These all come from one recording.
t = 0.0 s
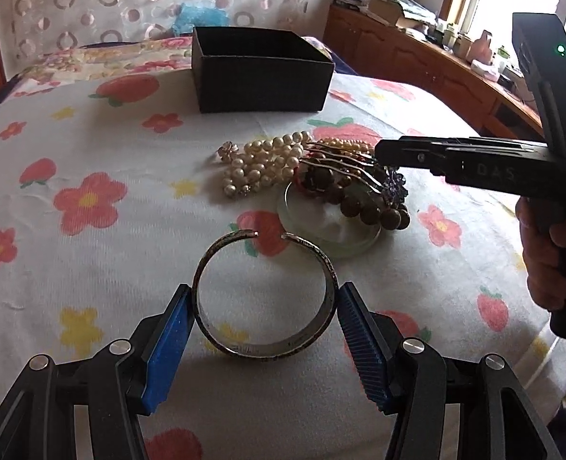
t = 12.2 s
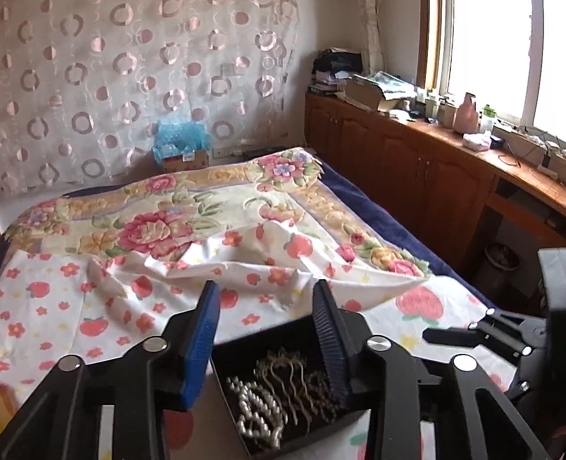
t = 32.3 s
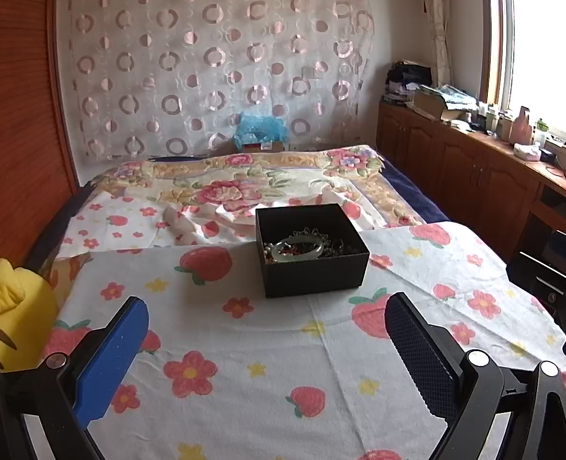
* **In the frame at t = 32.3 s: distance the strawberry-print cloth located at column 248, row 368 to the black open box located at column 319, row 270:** 13.7 cm
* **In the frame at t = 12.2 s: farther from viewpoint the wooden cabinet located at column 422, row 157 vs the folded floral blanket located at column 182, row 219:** the wooden cabinet
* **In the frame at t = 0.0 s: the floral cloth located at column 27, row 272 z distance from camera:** 12.1 cm
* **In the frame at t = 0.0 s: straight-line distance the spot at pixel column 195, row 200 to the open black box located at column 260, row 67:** 13.6 cm
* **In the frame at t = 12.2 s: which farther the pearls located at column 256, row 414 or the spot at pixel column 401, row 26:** the spot at pixel column 401, row 26
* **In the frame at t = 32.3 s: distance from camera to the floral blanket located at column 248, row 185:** 124.8 cm
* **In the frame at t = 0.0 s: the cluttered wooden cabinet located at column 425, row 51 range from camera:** 122.3 cm
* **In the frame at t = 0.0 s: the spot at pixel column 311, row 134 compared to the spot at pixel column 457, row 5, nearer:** the spot at pixel column 311, row 134
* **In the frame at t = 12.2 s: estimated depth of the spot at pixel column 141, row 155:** 175.9 cm
